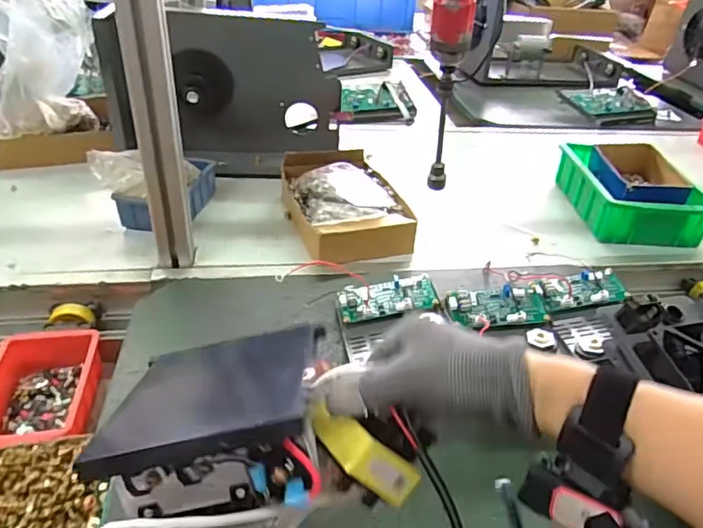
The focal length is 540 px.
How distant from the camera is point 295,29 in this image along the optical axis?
0.85 meters

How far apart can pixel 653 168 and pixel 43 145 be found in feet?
3.25

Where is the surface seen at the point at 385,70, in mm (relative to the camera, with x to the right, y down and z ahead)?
(96, -534, 1484)

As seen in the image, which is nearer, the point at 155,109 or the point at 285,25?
the point at 155,109

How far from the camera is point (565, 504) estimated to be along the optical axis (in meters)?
0.31

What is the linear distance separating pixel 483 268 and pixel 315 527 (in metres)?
0.40

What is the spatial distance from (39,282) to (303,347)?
0.41 meters

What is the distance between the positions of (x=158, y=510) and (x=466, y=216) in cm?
67.2

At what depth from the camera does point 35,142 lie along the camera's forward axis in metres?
0.88

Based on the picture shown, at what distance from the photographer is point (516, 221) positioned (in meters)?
0.87

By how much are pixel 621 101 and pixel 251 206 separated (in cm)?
95.5

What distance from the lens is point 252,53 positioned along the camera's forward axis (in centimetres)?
86.6

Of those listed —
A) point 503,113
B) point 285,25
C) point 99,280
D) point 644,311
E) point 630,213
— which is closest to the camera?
point 644,311

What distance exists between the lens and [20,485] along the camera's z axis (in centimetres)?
47.2

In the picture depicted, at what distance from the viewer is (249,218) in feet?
2.56

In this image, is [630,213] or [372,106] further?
[372,106]

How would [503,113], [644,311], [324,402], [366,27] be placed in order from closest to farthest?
1. [324,402]
2. [644,311]
3. [503,113]
4. [366,27]

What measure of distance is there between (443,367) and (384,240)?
0.40m

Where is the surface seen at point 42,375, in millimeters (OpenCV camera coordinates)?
(-344, 125, 616)

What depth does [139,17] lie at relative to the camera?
51.7 centimetres

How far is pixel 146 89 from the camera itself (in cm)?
55.7

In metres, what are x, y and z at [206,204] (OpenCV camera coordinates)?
(-0.212, -0.088, 0.801)
